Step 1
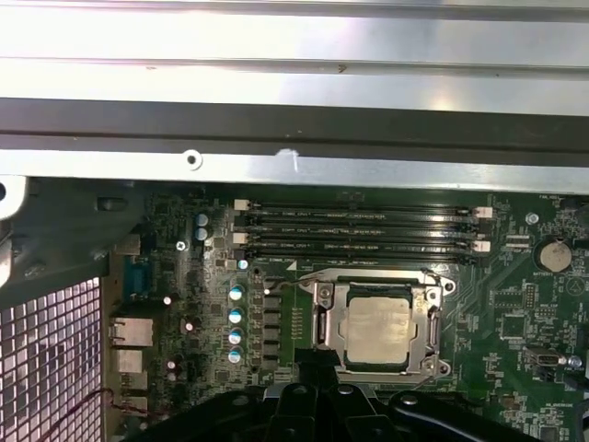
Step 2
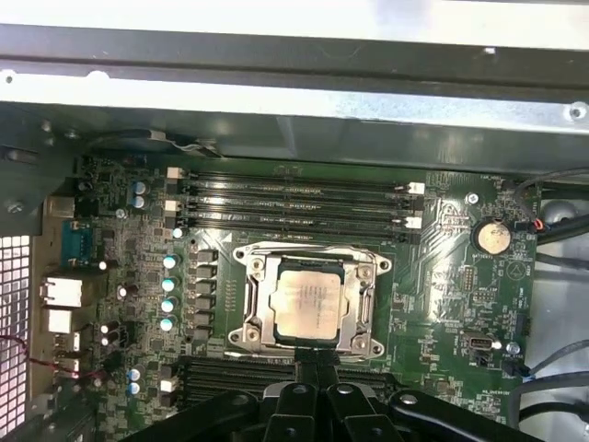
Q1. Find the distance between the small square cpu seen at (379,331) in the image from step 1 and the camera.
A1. 236mm

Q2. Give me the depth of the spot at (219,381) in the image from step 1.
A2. 246mm

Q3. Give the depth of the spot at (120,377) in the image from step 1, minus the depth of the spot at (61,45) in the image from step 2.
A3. 138mm

